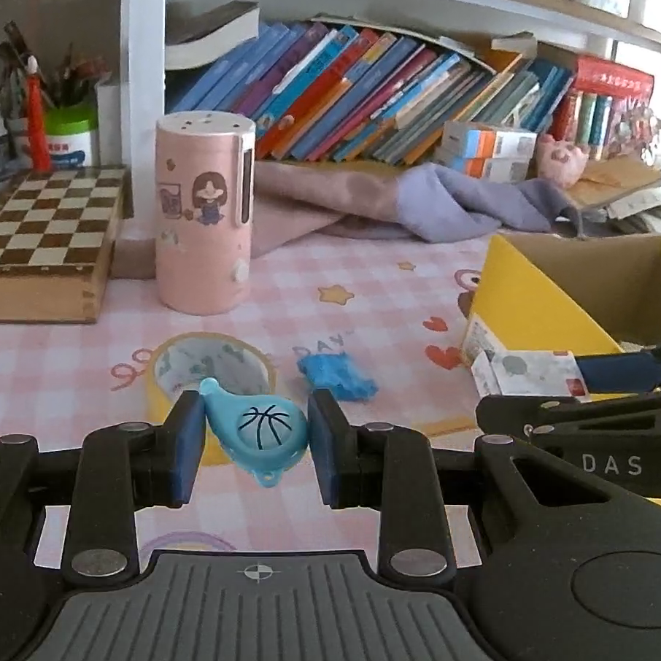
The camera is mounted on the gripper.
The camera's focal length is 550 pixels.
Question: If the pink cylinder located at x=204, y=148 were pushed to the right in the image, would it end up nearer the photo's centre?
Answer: yes

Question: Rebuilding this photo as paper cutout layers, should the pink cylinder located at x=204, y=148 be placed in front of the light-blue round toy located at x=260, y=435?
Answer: no

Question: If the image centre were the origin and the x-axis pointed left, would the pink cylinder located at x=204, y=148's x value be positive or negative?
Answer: positive

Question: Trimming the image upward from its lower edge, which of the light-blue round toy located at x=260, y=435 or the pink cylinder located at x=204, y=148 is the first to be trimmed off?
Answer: the light-blue round toy

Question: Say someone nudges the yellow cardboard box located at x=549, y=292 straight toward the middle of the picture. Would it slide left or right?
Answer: left

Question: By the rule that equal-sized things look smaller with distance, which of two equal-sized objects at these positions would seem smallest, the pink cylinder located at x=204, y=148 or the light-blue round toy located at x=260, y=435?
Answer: the pink cylinder

